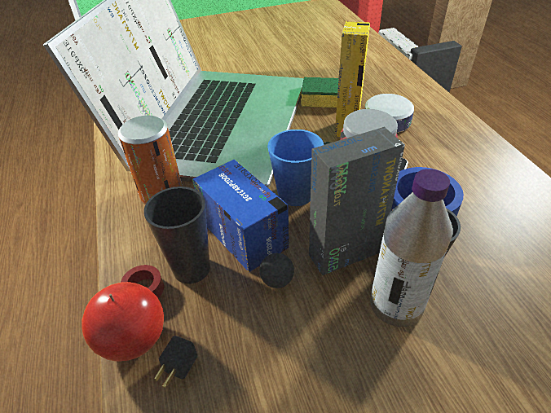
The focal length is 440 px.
Q: What's the front-to-back distance from the cup located at (181, 239) to the spot at pixel (217, 187), relative to the camera?
(1) 44 mm
(2) 77 mm
A: 2
Q: how far is it the can located at (149, 155) to the sponge located at (319, 92)
(1) 91 mm
(2) 372 mm
(3) 184 mm
(4) 753 mm
A: 2
Q: So how far away from us is the spot at pixel (161, 23) in this picture?
(1) 380 mm
(2) 820 mm
A: 2
Q: Is the bottle located at (412, 251) nearer to the camera than the can located at (149, 155), or the other way round?
(1) the can
(2) the bottle
A: 2
Q: Depth of the sponge located at (319, 92) from the viewer?
(1) 819 mm
(2) 1564 mm
A: 1
Q: How far is the spot at pixel (469, 85) from where the picture was taken?
(1) 1091 mm
(2) 571 mm
(3) 2081 mm
A: 3
Q: Does the camera see the spot at pixel (261, 240) from a shorter distance than the spot at pixel (523, 136)?
(1) Yes
(2) No
A: 1
Q: Give the range difference of the spot at pixel (279, 83) relative to the spot at pixel (159, 199).
(1) 381 mm
(2) 677 mm
(3) 214 mm
(4) 1203 mm
A: 1
